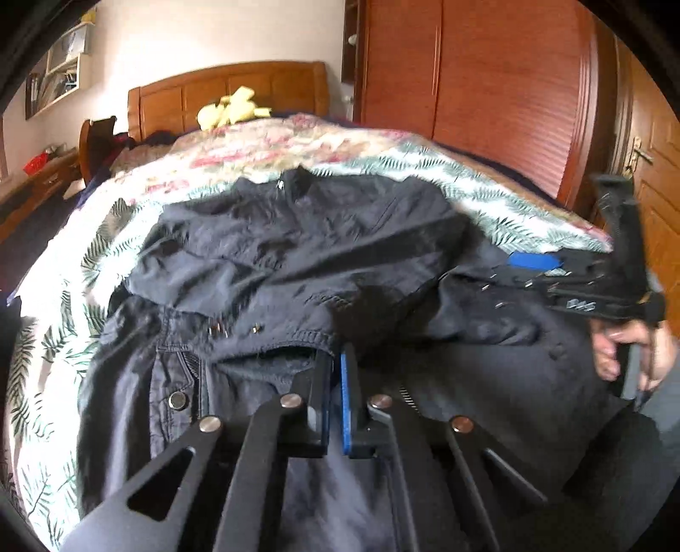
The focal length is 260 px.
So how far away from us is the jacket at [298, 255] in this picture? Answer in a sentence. The camera is 12.0 inches from the jacket at [298, 255].
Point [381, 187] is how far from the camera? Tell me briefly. Approximately 19.0 inches.
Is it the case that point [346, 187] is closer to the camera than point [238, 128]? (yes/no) Yes.
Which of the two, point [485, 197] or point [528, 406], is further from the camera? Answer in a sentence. Point [485, 197] is the more distant one.
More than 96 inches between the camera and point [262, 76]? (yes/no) No.
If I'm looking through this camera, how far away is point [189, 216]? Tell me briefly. Somewhere near 13.9 inches.
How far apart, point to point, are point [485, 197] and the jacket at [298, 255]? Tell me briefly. 17.5 inches or so.
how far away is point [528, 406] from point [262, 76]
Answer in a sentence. My estimate is 79.8 inches.
